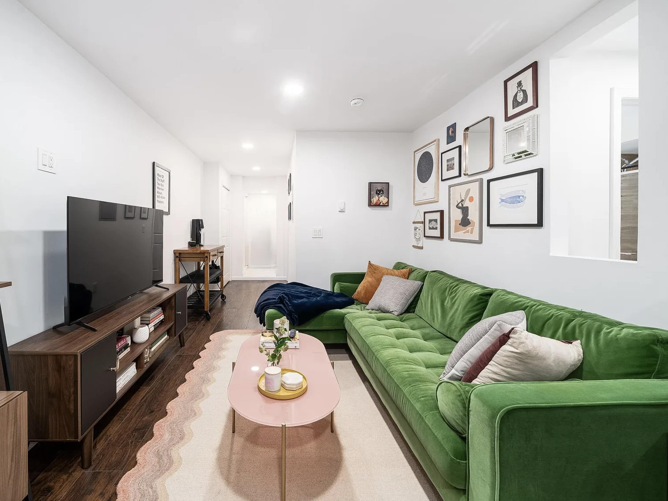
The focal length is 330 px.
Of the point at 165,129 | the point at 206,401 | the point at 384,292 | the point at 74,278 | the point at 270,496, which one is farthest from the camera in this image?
the point at 165,129

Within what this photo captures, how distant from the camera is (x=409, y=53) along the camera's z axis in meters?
2.28

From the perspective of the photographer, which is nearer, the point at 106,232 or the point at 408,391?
the point at 408,391

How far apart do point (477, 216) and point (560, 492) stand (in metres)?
2.13

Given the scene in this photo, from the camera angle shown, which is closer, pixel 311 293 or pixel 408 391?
pixel 408 391

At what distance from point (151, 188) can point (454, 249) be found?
129 inches

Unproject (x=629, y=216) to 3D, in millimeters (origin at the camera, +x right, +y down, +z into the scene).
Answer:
(1843, -215, 2054)

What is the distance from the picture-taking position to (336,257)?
418 cm

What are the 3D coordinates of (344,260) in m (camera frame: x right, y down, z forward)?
(0.14, 0.13, 4.18)

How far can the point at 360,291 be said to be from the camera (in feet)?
11.7

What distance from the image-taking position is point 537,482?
100 cm

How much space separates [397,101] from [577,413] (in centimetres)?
289

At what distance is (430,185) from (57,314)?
3.42 meters

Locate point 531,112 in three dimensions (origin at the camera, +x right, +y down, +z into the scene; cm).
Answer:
(133, -93, 223)

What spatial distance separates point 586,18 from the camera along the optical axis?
5.98ft

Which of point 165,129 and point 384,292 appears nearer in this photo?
point 384,292

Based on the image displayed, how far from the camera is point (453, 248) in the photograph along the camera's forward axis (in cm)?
322

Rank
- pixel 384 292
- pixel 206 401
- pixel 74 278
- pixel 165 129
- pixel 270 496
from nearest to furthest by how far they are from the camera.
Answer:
1. pixel 270 496
2. pixel 74 278
3. pixel 206 401
4. pixel 384 292
5. pixel 165 129

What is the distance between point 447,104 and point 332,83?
1.23 m

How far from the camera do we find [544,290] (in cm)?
215

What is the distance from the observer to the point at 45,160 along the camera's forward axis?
6.57 feet

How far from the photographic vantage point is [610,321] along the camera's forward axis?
4.94 ft

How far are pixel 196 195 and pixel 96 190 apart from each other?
308 centimetres
